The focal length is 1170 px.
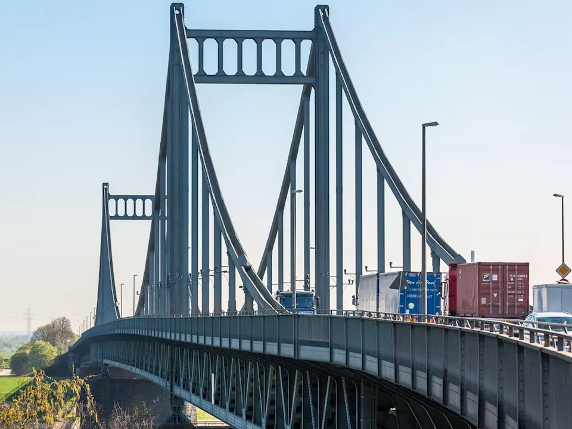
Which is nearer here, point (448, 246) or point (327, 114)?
point (448, 246)

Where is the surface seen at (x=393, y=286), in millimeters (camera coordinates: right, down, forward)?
(4343, 2900, 47465)

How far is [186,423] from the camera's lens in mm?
79449

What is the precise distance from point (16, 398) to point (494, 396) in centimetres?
3248

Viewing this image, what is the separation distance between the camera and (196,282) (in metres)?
69.7

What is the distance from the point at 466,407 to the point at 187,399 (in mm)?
40490

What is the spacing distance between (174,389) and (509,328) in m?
48.7

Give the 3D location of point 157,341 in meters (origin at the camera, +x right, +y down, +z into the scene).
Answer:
(-8.34, 8.18, 75.67)

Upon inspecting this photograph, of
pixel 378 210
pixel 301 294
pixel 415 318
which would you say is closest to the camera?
pixel 415 318

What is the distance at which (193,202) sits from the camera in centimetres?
7184

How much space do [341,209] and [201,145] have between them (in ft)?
46.4

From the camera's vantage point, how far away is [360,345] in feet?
103

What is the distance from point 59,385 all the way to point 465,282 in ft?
64.5

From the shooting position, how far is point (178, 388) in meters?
67.1

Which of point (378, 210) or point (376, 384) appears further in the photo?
point (378, 210)

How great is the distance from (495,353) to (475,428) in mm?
5668

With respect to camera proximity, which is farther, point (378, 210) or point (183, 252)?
point (183, 252)

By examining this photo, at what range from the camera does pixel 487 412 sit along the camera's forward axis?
21557mm

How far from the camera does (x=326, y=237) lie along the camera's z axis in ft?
187

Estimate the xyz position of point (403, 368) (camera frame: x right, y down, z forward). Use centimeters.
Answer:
(277, 362, 2765)

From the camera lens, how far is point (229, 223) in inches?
2469

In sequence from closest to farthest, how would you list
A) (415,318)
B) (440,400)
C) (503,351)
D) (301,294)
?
1. (503,351)
2. (440,400)
3. (415,318)
4. (301,294)

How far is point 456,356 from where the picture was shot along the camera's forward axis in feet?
79.3
